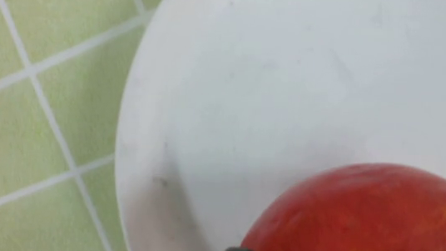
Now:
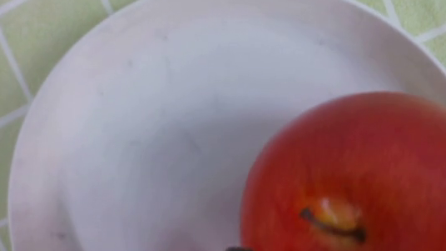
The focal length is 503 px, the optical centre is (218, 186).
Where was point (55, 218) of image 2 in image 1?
[163, 159]
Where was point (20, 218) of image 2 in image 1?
[126, 156]
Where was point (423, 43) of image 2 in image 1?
out of view
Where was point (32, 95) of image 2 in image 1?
[145, 8]
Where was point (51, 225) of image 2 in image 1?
[158, 167]
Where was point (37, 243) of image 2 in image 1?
[141, 188]
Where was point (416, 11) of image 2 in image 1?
out of view
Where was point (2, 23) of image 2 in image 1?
out of view
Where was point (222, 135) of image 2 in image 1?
[381, 60]
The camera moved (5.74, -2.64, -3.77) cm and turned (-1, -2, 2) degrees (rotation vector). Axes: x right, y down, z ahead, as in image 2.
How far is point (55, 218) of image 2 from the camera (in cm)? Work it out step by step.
In image 1: (163, 159)
Lens distortion: small
Without the rotation = (163, 159) rotated by (1, 2, -2) degrees = (180, 152)
Parallax in x = 180 - 55 = 125 px
Pixels from centre = 180 - 218 = -38 px
Depth = (focal length · move right - pixels from centre · move ahead) / parallax = (503 · 5.74 - (-38) · (-3.77)) / 125 = (2887.22 - 143.26) / 125 = 2743.96 / 125 = 22.0 cm
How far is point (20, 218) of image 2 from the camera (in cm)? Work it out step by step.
In image 1: (126, 156)
Lens distortion: small
Without the rotation = (126, 156) rotated by (1, 2, -2) degrees = (143, 150)
Parallax in x = 143 - 20 = 123 px
Pixels from centre = 143 - 218 = -75 px
Depth = (focal length · move right - pixels from centre · move ahead) / parallax = (503 · 5.74 - (-75) · (-3.77)) / 123 = (2887.22 - 282.75) / 123 = 2604.47 / 123 = 21.2 cm
